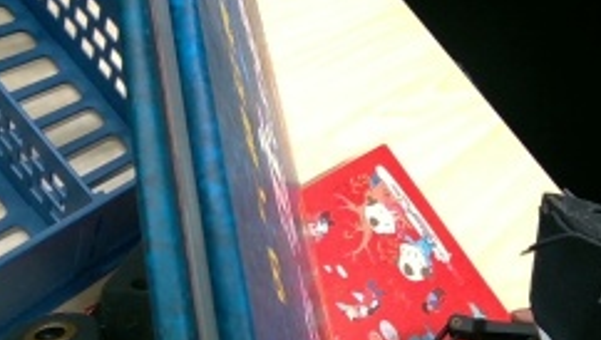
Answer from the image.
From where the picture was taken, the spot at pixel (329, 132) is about 17.7 inches away.
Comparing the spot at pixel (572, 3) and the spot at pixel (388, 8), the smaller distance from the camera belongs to the spot at pixel (388, 8).
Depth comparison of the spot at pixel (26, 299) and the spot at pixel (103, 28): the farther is the spot at pixel (103, 28).
